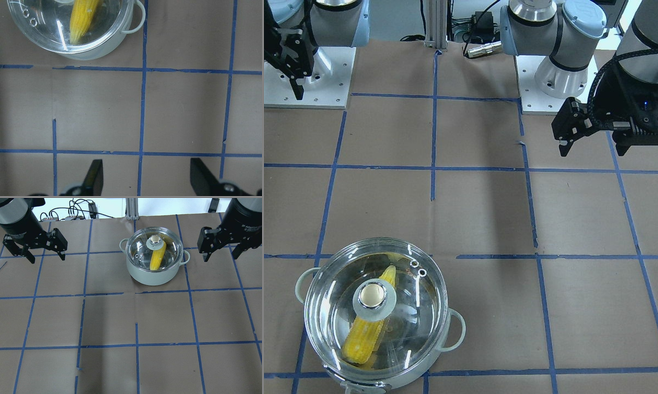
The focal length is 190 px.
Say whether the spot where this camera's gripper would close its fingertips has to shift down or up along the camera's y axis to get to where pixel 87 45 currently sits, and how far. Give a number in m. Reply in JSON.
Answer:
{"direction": "up", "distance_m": 0.162}

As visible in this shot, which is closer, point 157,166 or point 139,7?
point 139,7

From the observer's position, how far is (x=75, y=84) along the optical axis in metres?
0.517

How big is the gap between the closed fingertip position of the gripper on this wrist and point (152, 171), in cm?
42.0

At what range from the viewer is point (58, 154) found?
53.9 centimetres

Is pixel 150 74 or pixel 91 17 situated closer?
pixel 91 17

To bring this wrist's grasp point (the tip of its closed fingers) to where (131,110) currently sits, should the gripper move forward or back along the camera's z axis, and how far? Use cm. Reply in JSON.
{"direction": "forward", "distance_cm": 36.6}

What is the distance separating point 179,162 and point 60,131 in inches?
13.72

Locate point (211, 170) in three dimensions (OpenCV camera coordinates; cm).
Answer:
(22.5, 21.6, 54.8)

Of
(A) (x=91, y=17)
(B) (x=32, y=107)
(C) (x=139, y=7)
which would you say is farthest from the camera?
(B) (x=32, y=107)

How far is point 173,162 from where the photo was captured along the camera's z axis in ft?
1.786

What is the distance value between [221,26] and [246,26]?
0.067 m

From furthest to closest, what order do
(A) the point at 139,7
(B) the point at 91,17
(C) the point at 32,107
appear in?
1. (C) the point at 32,107
2. (A) the point at 139,7
3. (B) the point at 91,17

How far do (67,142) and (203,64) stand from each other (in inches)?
17.17

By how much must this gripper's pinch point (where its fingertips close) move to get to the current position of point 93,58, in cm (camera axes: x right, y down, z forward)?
(-11.0, -15.5, 30.9)

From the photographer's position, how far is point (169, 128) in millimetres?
533

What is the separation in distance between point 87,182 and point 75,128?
43.6 cm

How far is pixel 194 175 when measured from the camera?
0.139m

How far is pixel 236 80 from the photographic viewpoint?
1.703 ft

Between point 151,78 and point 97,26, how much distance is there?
0.621 feet

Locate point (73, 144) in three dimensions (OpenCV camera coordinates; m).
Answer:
(-0.170, 0.136, 0.536)

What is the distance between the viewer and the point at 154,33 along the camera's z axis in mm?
503

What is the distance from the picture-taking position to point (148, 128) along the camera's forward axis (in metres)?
0.532

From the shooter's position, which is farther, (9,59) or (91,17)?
(9,59)

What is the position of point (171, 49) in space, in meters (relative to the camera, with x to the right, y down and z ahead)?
(0.101, -0.127, 0.508)

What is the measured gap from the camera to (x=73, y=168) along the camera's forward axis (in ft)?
1.783

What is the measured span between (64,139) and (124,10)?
378 millimetres
